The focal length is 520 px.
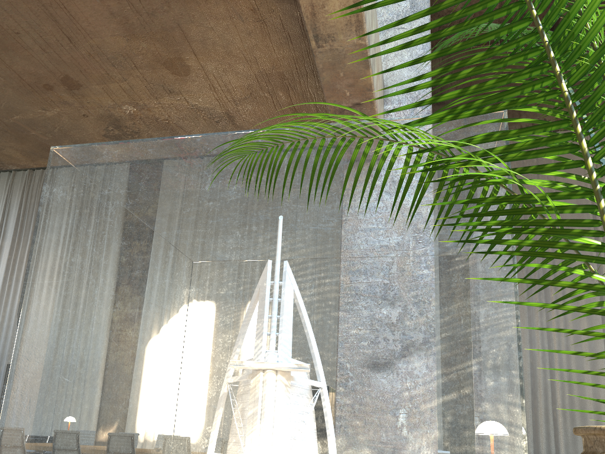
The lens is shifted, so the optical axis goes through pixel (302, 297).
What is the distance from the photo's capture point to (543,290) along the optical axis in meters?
11.9

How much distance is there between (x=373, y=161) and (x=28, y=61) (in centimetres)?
459

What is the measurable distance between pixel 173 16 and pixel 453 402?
59841 millimetres

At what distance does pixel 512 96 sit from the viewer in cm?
37

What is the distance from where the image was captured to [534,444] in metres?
11.1

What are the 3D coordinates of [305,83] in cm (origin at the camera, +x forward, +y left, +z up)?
(421, -3, 173)

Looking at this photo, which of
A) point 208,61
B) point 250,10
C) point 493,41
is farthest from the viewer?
point 493,41

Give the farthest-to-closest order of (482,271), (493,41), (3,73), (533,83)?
(482,271) > (493,41) > (3,73) > (533,83)

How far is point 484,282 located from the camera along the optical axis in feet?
161

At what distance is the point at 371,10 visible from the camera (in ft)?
10.8

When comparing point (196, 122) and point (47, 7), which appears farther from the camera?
point (196, 122)

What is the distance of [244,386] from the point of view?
36.6m

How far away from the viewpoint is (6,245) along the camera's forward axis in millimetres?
15528

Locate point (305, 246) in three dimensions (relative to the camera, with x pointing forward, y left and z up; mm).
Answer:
(64875, -332, 6374)

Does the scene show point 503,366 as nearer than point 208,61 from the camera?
No

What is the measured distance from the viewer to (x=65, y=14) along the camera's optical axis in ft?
11.9

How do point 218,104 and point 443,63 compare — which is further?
point 443,63

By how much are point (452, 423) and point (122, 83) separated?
5935cm

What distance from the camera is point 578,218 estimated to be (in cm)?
1211

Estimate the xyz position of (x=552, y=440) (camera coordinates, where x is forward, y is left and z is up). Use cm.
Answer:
(1099, -528, -303)

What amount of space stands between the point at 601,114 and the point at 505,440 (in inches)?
2121

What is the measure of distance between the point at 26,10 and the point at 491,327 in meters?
50.2

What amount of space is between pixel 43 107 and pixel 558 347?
10.9 metres
